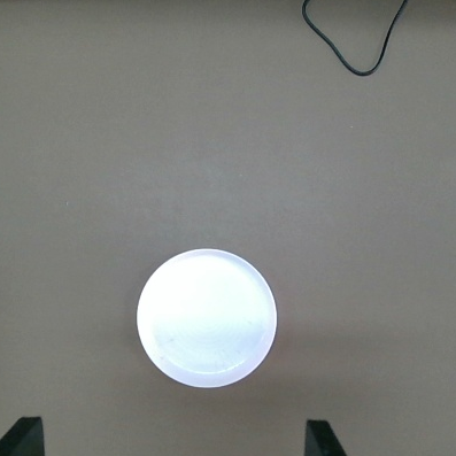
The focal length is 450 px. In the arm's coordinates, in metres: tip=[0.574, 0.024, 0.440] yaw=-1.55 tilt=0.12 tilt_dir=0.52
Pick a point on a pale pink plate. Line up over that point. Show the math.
Pale pink plate: at (207, 318)
Going straight down, the gripper lands at: (216, 310)
Offset right in the picture ≈ -0.013 m
Offset up in the picture ≈ -0.012 m
Picture right, in the arm's axes = (cos(yaw), sin(yaw)) = (cos(-1.55), sin(-1.55)) = (0.021, -1.000)
Picture up, in the arm's axes = (-sin(yaw), cos(yaw)) = (1.000, 0.021)
Move = offset right × picture right + offset up × picture up = -0.013 × (0.021, -1.000) + (-0.012) × (1.000, 0.021) = (-0.012, 0.013) m
New position = tip + move = (0.574, 0.024) + (-0.012, 0.013) = (0.562, 0.037) m
Distance to move = √((-0.012)² + 0.013²) = 0.018 m
Lined up before the move (within 0.02 m)? 0.018 < 0.02, so yes
